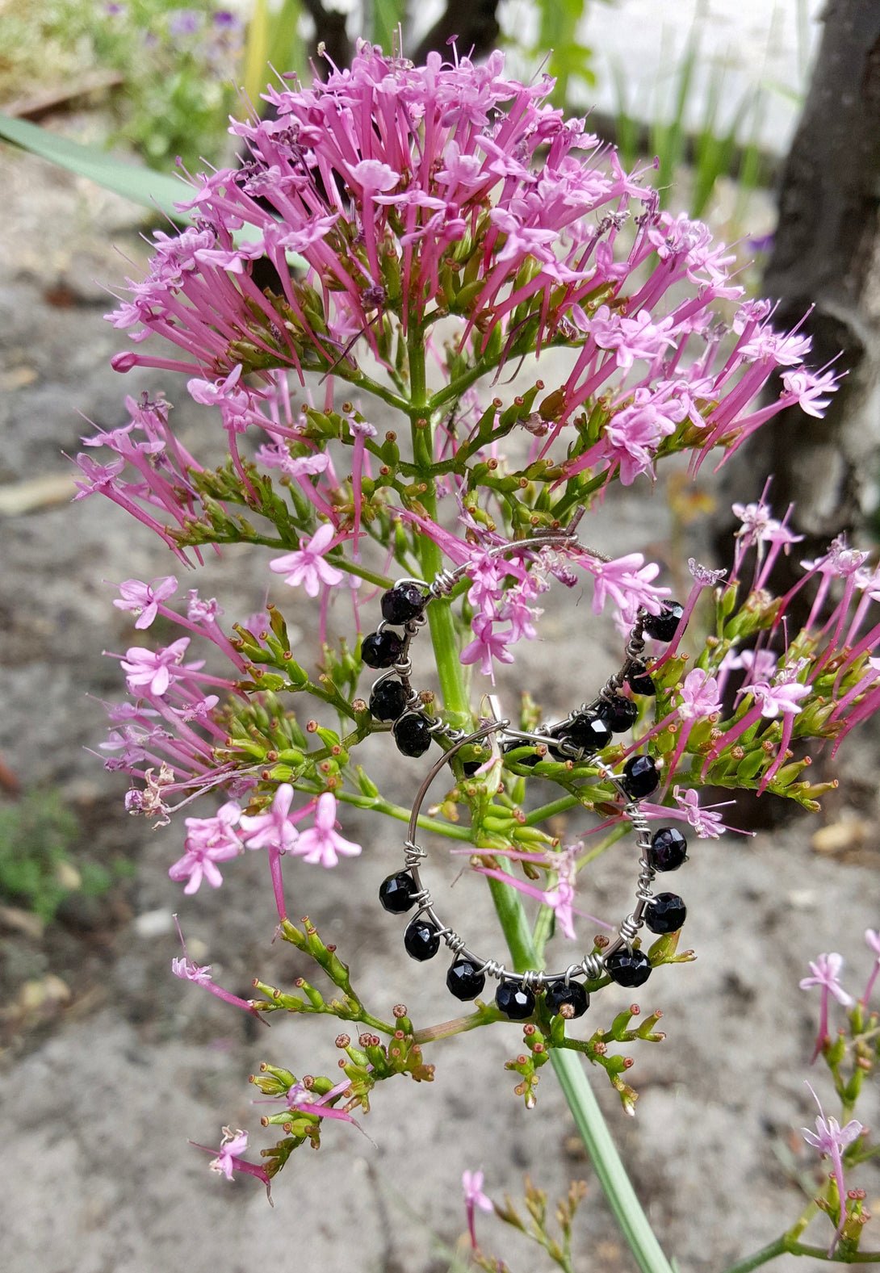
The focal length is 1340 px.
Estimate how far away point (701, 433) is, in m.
0.135
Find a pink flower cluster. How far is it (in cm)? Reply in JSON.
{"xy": [463, 255], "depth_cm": 13.2}
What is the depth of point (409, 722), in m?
0.129
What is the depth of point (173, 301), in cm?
13.0
